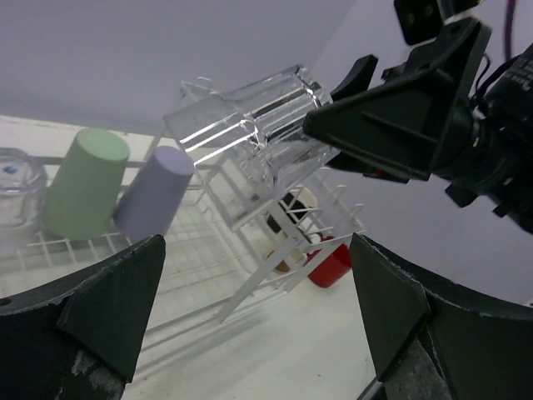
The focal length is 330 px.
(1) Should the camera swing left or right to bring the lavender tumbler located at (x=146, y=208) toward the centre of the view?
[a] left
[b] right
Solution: [a]
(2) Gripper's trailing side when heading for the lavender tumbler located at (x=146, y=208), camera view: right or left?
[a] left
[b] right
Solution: [b]
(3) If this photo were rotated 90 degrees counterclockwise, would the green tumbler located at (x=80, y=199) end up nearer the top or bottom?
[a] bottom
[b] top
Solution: [a]
